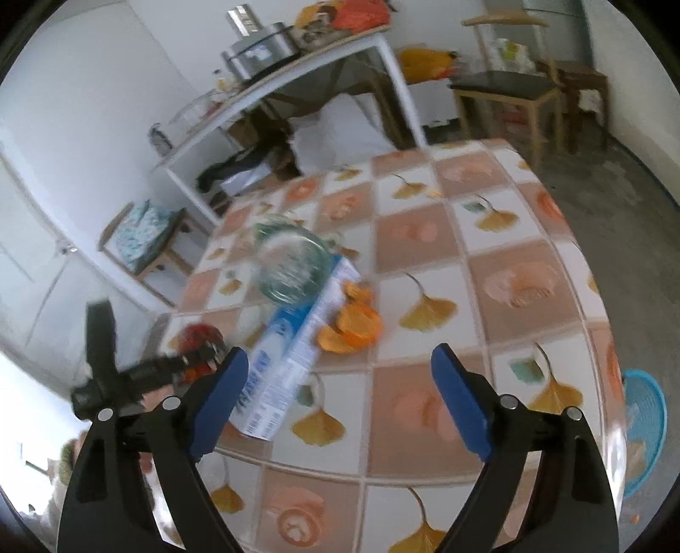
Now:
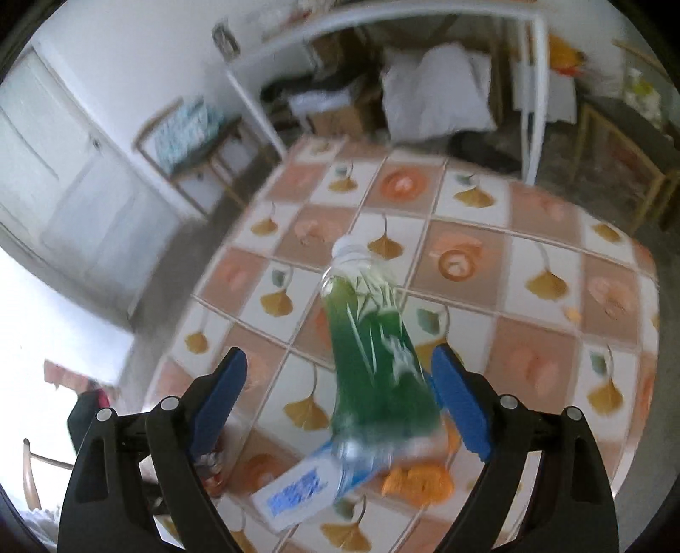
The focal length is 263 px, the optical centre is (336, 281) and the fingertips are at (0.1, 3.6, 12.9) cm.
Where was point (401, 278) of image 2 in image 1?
[307, 233]
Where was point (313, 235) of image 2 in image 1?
[248, 242]
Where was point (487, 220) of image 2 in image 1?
[357, 181]
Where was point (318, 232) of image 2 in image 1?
[252, 238]
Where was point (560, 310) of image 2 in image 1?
[423, 196]
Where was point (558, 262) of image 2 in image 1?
[413, 176]
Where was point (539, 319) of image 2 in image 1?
[407, 207]
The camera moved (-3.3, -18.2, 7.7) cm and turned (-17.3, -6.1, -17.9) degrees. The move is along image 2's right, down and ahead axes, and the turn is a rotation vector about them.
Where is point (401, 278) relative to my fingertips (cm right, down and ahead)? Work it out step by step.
Match in image 1: (307, 233)
Lens distortion: small
Without the rotation = (307, 233) rotated by (17.3, 6.1, 17.9) degrees = (364, 142)
Shift in y = 142 − 278 = -136 px
Pixels from centre = 142 − 281 = -139 px
Depth = (focal length × move down − pixels from centre × move ahead) / shift = (263 × (-18.2) − (-139) × 7.7) / (-136) = (-4786.6 − (-1070.3)) / (-136) = -3716.3 / (-136) = 27.3 cm
Right of the camera = (x − centre x) × depth / focal length = (401 − 336) × 27.3 / 263 = 6.7 cm
Down from the camera = (y − centre y) × depth / focal length = (278 − 281) × 27.3 / 263 = -0.3 cm
Offset = (right, down, depth) − fingertips = (6.7, -0.3, 27.3) − (0.1, 3.6, 12.9) = (6.6, -3.9, 14.4) cm
Between the fingers? no
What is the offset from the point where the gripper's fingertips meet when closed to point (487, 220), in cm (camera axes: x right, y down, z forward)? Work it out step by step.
Match in image 1: (357, 181)
Lens distortion: large, but it has little effect on this depth
Without the rotation = (357, 181) rotated by (17.3, 6.1, 17.9) degrees = (442, 92)
Shift in y = 92 − 220 = -128 px
Pixels from centre = 92 − 281 = -189 px
Depth = (focal length × move down − pixels from centre × move ahead) / shift = (263 × (-18.2) − (-189) × 7.7) / (-128) = (-4786.6 − (-1455.3)) / (-128) = -3331.3 / (-128) = 26.0 cm
Right of the camera ≈ 17.3 cm
Down from the camera ≈ -7.0 cm
Offset = (right, down, depth) − fingertips = (17.3, -7.0, 26.0) − (0.1, 3.6, 12.9) = (17.2, -10.6, 13.1) cm
Between the fingers? no
